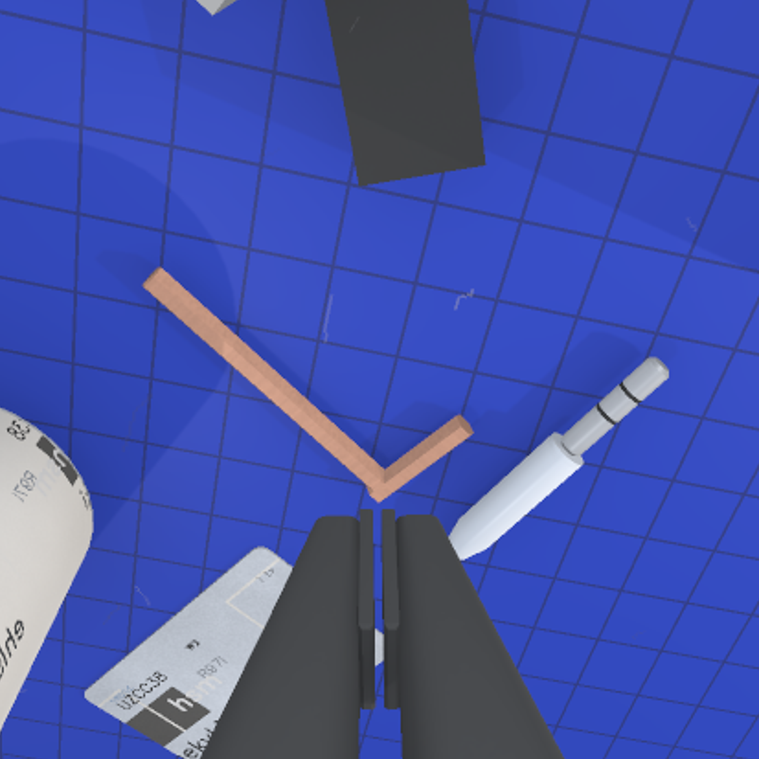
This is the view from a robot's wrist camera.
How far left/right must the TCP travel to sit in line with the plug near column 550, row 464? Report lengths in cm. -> Right 4.3 centimetres.
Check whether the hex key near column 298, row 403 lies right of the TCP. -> No.
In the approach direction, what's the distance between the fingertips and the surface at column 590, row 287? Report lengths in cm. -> Roughly 10.5 centimetres.
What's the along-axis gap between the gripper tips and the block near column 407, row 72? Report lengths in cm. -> Roughly 8.8 centimetres.
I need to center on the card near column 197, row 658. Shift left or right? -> Left.
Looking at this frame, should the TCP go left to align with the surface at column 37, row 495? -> Yes.
